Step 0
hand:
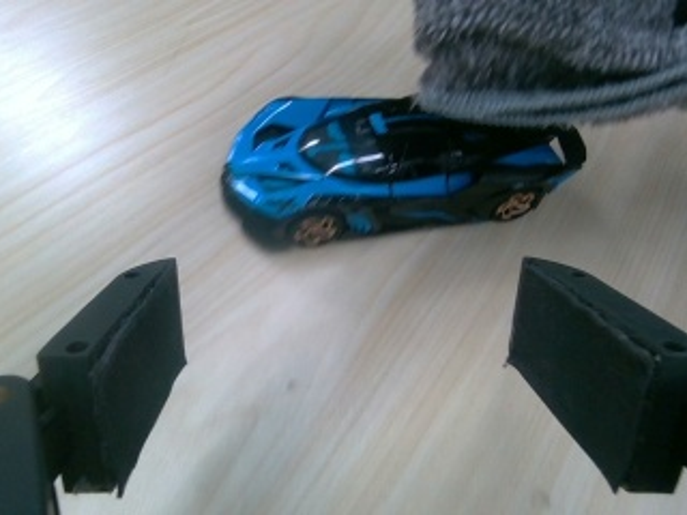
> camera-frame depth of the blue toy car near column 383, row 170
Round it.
19 centimetres.
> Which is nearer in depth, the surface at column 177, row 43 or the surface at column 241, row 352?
It's the surface at column 241, row 352.
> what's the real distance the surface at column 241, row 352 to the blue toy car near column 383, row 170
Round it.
It's about 9 centimetres.
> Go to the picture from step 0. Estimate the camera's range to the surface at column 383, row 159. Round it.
Somewhere near 19 centimetres.
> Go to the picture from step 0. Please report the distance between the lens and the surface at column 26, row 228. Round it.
Depth: 17 centimetres.
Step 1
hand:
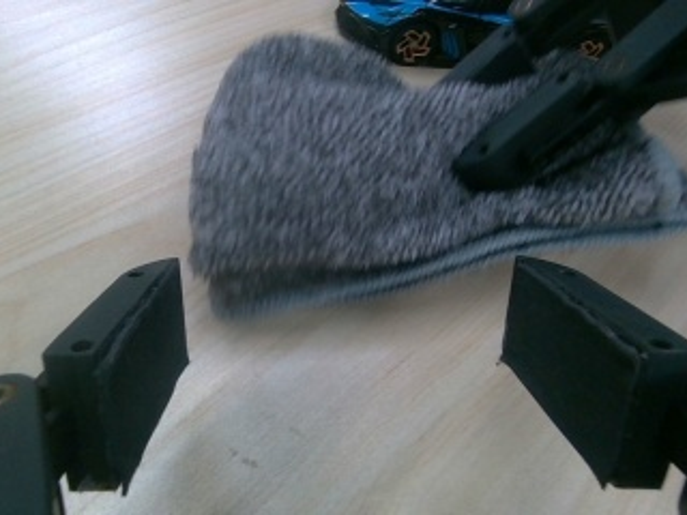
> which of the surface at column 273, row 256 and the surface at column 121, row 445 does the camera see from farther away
The surface at column 273, row 256, it's more distant.
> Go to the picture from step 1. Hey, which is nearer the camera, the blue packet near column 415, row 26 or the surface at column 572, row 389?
It's the surface at column 572, row 389.
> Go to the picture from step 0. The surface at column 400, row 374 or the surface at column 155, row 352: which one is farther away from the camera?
the surface at column 400, row 374
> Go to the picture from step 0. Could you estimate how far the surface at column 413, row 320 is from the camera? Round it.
18 centimetres from the camera.
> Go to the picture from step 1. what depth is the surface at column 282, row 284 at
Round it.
About 14 centimetres from the camera.
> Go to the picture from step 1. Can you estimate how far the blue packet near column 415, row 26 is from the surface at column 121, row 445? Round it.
approx 21 centimetres
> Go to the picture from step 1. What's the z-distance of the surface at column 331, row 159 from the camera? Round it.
Depth: 13 centimetres.
